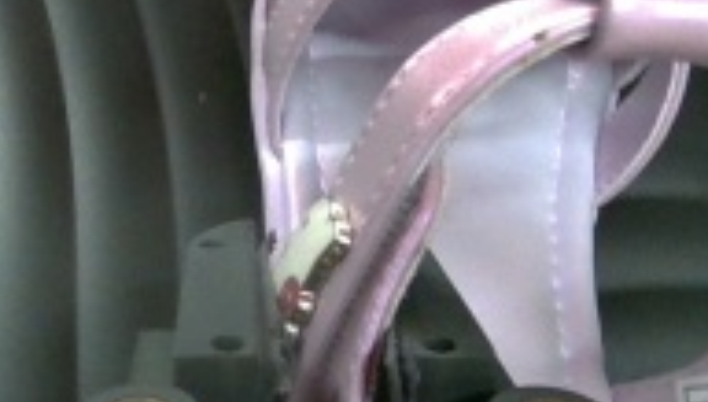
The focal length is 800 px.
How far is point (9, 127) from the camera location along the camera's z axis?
14.6 centimetres

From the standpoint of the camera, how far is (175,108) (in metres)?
0.156

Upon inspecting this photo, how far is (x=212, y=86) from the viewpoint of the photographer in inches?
6.32

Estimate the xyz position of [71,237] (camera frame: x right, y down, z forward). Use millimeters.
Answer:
(-52, 7, 142)

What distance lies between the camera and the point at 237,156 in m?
0.157

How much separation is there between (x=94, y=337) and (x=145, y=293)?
12 millimetres

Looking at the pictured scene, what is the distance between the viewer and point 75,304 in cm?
13.7

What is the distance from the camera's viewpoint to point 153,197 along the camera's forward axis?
0.486ft

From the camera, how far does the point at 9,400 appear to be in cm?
12.8

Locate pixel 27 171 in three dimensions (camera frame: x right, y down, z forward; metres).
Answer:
(-0.062, -0.006, 0.144)

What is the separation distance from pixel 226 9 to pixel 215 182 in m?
0.039

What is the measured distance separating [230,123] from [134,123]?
1.9 cm

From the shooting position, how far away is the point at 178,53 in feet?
0.528

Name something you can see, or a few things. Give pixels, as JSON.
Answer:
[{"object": "lilac sandal", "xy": [477, 145]}]
